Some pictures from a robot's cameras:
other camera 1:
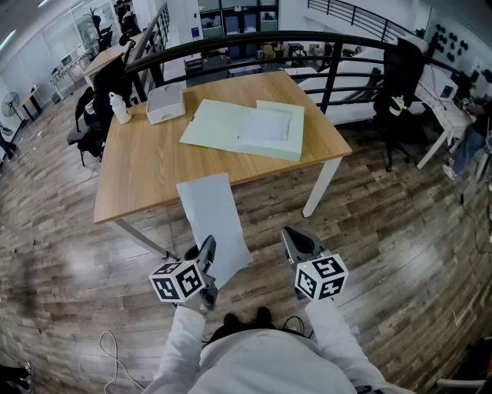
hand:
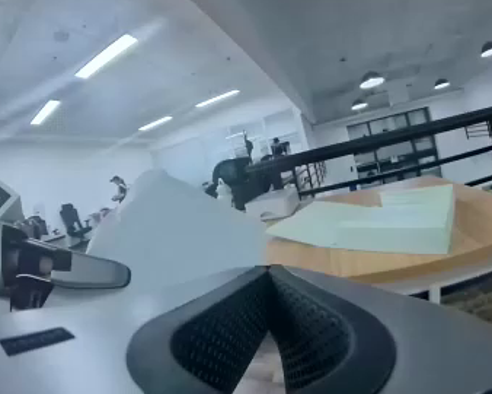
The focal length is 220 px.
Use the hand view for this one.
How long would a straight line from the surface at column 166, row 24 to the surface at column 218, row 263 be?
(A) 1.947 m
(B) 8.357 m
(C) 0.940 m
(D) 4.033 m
D

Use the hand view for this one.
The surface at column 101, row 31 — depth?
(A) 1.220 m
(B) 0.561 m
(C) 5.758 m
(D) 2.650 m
D

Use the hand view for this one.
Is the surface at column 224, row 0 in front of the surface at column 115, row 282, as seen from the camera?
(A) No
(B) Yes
A

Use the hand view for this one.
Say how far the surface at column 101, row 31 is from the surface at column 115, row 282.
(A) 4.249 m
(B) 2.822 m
A

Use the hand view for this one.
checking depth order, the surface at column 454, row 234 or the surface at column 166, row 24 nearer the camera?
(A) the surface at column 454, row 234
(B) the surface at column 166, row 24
A

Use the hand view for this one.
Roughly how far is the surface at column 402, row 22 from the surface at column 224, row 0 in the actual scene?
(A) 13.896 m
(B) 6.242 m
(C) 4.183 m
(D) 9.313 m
C

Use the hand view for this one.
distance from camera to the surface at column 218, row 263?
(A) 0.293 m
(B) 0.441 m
A

